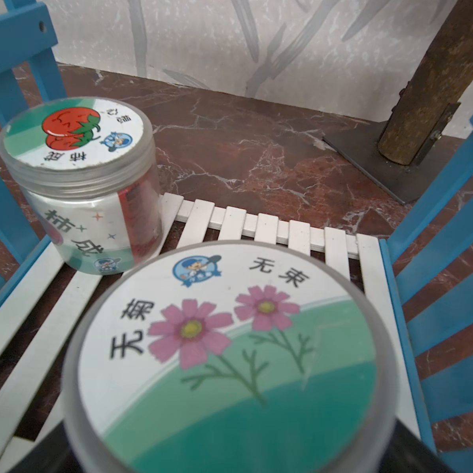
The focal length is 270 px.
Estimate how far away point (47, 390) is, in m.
0.16
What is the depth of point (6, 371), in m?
0.16
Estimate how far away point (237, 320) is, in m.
0.07
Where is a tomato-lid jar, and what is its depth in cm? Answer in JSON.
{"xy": [77, 147], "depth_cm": 14.8}
